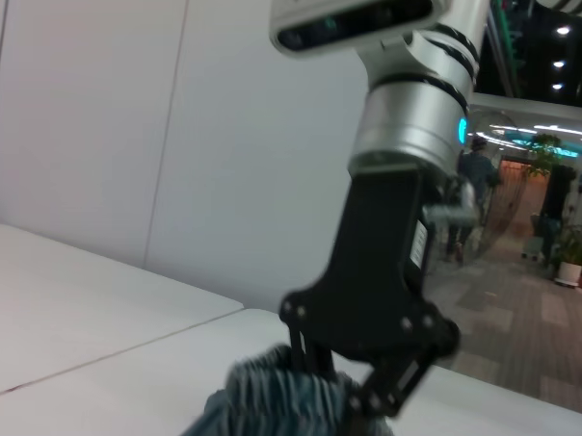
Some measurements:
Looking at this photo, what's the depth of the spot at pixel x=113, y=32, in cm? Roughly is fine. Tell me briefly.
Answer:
From where the picture was taken, the spot at pixel x=113, y=32 is about 112 cm away.
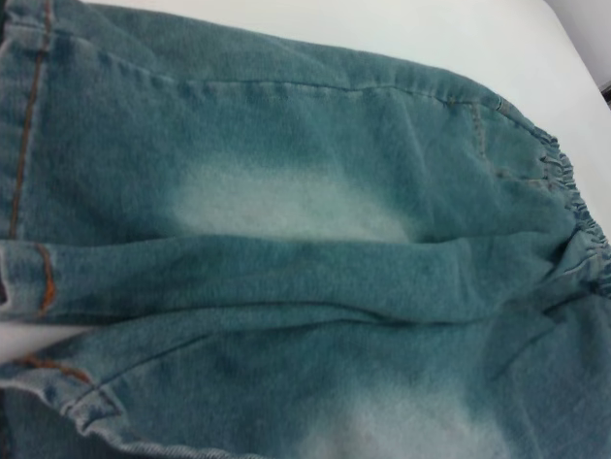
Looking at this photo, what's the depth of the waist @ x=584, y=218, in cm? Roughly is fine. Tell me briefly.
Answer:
From where the picture was taken, the waist @ x=584, y=218 is about 47 cm away.
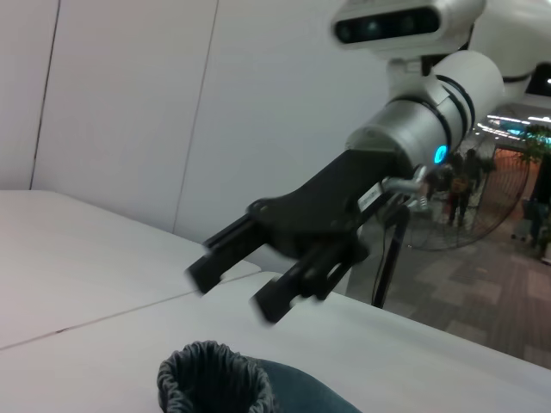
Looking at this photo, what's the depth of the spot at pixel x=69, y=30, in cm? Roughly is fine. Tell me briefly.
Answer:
From where the picture was taken, the spot at pixel x=69, y=30 is about 120 cm away.
